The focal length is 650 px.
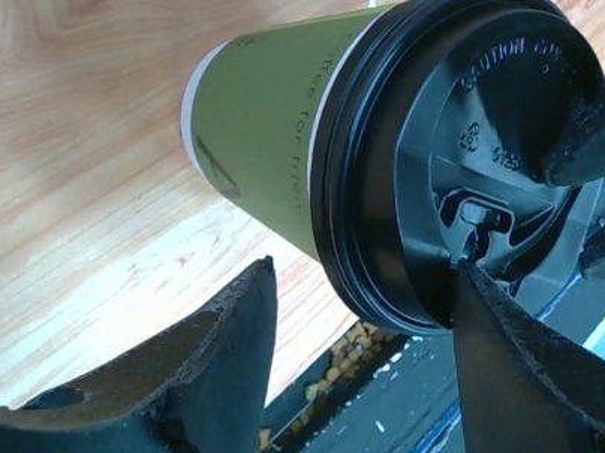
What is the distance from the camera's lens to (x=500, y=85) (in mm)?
139

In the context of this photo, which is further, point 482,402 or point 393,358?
point 393,358

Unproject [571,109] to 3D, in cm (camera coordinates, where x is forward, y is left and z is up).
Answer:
(15.3, -6.6, 2.9)

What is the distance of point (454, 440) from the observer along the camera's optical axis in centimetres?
35.9

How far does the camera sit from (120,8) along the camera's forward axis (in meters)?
0.209

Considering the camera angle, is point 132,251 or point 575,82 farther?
point 132,251

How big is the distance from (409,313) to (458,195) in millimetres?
28

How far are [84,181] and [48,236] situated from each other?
2.1cm

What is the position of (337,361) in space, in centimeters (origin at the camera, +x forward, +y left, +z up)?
(31.2, -1.8, -6.4)

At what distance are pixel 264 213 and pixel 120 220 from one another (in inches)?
3.10

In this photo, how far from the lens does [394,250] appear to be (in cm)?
13.2

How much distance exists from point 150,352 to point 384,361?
24.0cm

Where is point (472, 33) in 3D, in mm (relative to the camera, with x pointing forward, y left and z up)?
(131, -36, 40)

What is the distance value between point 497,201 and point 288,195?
49mm

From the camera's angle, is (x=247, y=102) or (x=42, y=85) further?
(x=42, y=85)

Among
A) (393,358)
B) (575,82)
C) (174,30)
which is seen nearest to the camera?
(575,82)

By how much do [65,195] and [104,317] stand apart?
0.149ft

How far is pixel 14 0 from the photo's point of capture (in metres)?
0.193

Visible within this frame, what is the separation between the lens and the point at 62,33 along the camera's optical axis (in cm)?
20.2

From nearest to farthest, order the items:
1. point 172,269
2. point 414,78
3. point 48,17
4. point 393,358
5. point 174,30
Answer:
point 414,78 → point 48,17 → point 174,30 → point 172,269 → point 393,358

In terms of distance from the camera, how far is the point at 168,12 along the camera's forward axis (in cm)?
21.8

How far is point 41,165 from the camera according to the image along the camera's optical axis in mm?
208

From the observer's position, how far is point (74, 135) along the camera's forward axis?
211 millimetres
